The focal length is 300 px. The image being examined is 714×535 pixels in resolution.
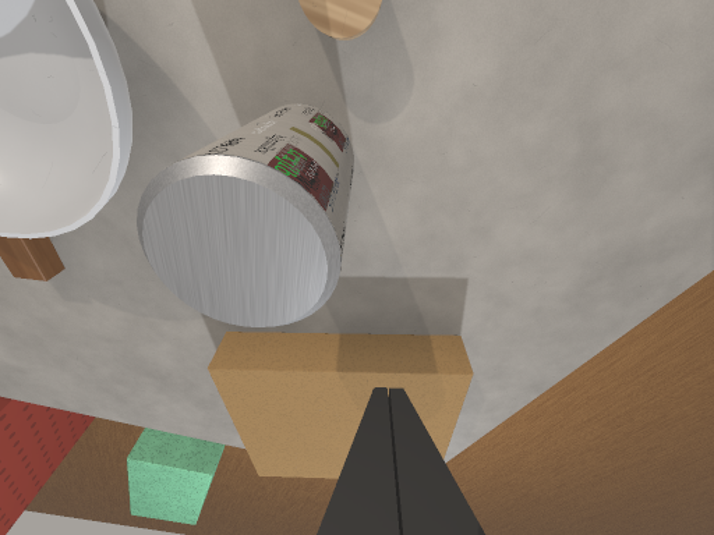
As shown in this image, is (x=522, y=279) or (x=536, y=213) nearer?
(x=536, y=213)

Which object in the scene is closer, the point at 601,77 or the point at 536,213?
the point at 601,77

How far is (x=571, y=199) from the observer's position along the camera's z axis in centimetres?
20.6

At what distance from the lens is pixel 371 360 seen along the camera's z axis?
0.263 m

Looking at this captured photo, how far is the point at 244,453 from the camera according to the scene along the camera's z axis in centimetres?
203.5

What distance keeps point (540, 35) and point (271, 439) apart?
0.402 metres

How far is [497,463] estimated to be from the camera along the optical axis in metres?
2.000

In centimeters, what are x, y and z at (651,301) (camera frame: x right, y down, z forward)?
(25.2, 2.9, 25.5)

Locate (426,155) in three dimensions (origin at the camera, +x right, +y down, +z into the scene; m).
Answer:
(0.044, -0.072, 0.192)

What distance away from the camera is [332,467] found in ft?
1.187

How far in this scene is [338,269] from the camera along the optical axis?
10.0cm

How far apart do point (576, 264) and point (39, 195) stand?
380 millimetres

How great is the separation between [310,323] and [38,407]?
1.215 meters

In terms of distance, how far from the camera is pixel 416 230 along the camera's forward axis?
223mm

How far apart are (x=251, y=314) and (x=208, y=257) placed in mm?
26

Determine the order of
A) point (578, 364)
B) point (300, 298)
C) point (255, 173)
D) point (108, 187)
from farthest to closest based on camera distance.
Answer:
1. point (578, 364)
2. point (108, 187)
3. point (300, 298)
4. point (255, 173)

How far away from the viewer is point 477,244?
0.749ft
